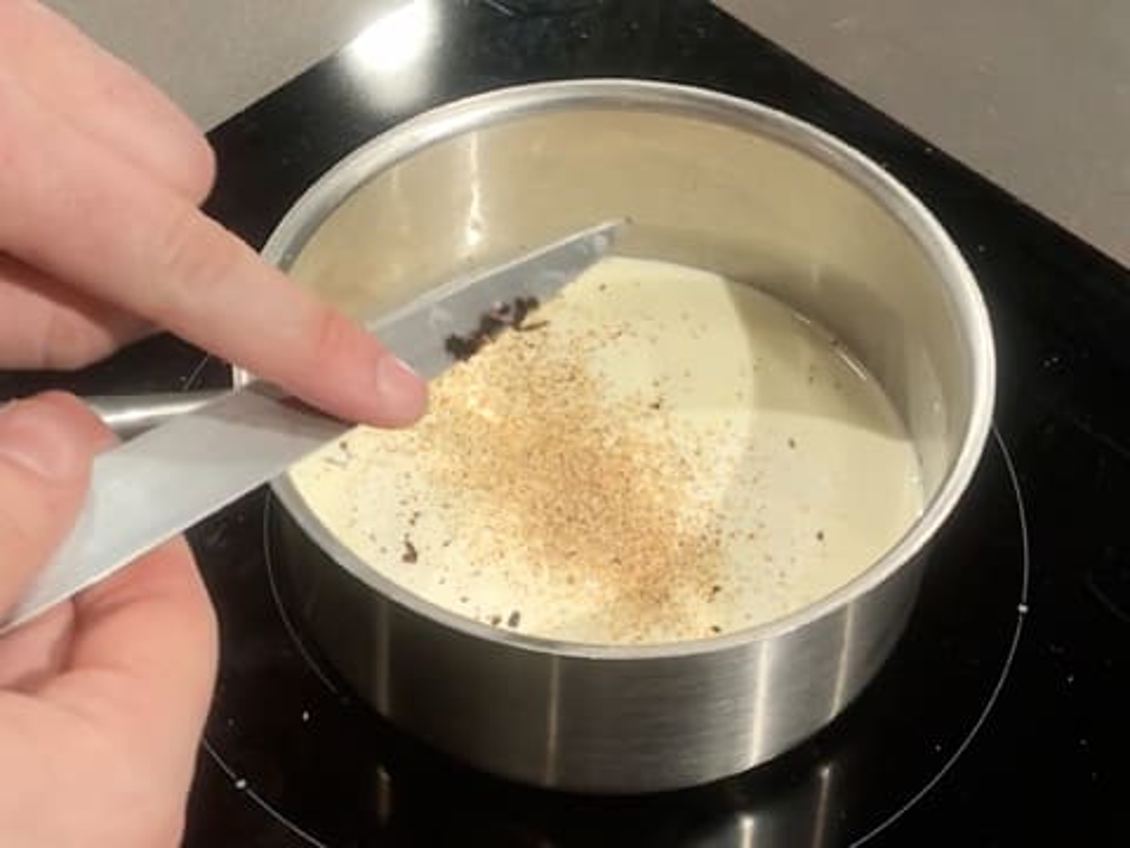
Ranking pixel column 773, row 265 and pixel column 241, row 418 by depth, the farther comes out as pixel column 773, row 265.
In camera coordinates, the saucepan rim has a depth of 623 millimetres.
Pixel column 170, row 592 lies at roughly 498 millimetres from the camera.
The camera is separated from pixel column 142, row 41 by 671 millimetres.
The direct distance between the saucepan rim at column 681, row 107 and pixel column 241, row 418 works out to 153 millimetres.
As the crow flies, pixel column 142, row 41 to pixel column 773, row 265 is 162 millimetres.
